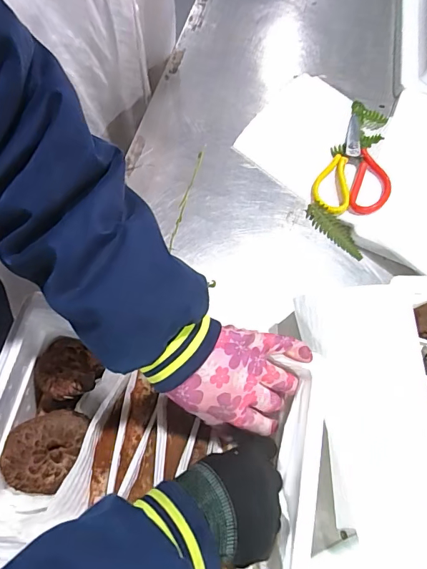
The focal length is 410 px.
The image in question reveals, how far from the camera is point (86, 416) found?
0.400m

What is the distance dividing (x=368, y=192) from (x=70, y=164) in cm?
44.1

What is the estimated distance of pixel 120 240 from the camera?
289 millimetres

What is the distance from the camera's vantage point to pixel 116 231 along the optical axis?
0.290 m

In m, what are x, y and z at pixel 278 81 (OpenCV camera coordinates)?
(0.108, -0.336, 0.683)

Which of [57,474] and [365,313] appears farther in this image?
[365,313]

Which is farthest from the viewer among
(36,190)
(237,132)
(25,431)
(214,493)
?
(237,132)

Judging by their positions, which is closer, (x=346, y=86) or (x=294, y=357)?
(x=294, y=357)

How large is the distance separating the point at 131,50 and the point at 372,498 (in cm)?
66.2

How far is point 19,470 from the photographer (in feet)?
1.206

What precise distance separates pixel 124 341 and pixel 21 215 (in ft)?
0.364

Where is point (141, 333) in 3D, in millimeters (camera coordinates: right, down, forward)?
(-52, 36, 297)

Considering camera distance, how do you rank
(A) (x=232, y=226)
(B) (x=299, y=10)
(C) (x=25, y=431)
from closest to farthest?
(C) (x=25, y=431), (A) (x=232, y=226), (B) (x=299, y=10)

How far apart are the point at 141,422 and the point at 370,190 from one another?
43.6 centimetres

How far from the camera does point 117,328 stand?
0.296m

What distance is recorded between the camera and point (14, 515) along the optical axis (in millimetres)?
381

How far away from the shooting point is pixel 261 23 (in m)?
0.743

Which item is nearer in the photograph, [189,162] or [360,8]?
[189,162]

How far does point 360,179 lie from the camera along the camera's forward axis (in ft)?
1.968

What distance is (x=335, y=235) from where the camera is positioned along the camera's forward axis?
0.582 metres

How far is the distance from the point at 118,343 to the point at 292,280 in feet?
1.033

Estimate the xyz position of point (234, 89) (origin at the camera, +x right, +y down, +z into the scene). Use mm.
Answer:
(35, -320, 678)

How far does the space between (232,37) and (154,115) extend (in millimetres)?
226
